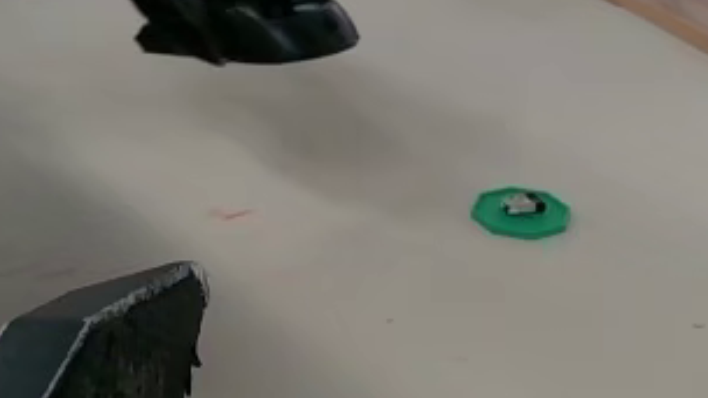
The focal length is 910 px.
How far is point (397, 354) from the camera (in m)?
0.332
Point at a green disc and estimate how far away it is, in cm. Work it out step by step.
Pixel: (527, 215)
Edge pixels: (474, 206), (569, 220)
Size in the image = √((569 - 474)² + (220 - 206)²) = 96 px
Actual size ≈ 4.6 cm
Depth = focal length × actual size / size in the image = 910 × 4.6 / 96 = 43.6 cm
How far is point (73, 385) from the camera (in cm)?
6.9
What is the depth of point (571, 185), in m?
0.470
